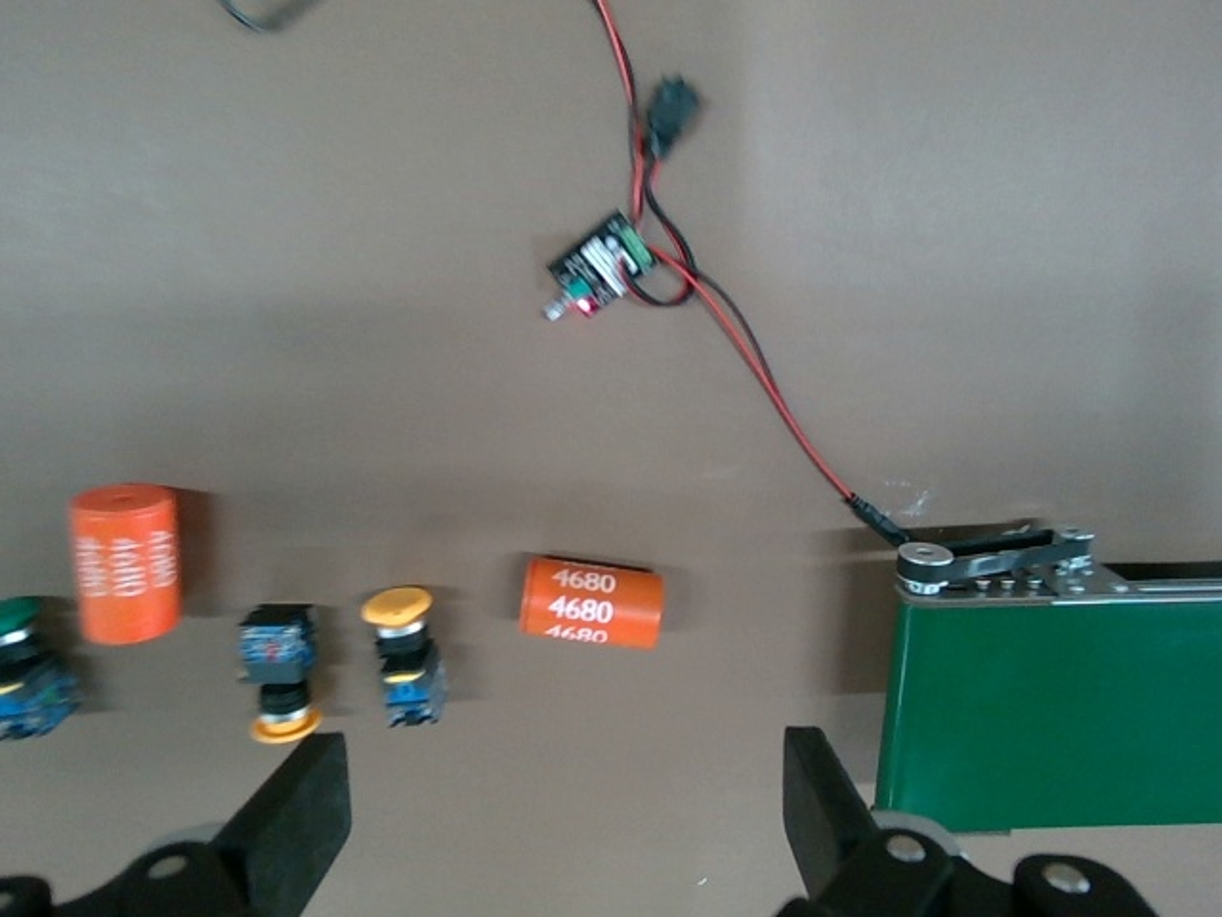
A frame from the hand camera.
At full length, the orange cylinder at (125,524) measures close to 8.9 centimetres.
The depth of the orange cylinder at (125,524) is 39.8 centimetres.
